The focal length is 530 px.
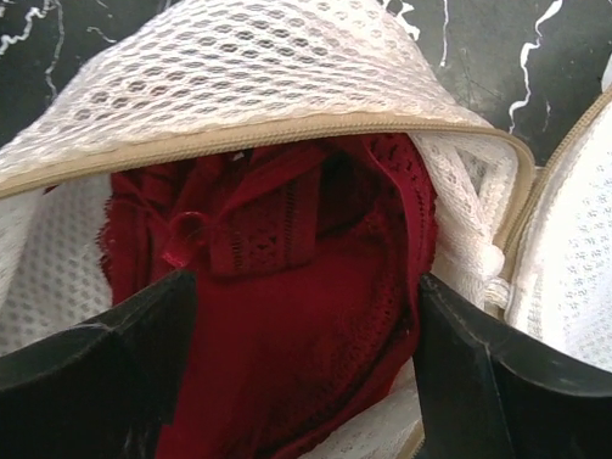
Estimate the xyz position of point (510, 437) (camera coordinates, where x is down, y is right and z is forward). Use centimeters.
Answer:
(2.8, 2.8, 7.0)

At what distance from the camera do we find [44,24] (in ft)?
0.773

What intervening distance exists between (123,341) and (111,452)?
0.019 meters

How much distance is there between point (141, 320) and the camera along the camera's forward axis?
107 mm

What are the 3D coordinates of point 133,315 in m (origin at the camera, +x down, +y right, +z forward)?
(0.017, -0.034, 0.107)

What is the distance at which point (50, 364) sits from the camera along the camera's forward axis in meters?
0.082

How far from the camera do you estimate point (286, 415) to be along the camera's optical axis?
15.8 centimetres

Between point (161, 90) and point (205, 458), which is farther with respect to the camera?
point (205, 458)

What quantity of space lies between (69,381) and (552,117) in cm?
20.9

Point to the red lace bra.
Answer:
(296, 276)

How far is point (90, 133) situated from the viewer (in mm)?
111

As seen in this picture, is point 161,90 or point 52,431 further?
point 161,90

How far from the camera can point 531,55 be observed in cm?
21.5

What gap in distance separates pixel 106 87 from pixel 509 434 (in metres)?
0.105

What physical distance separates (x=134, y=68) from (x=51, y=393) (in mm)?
75

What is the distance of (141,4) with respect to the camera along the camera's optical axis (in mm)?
230

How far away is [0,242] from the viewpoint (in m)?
0.137

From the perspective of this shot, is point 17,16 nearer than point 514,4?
No
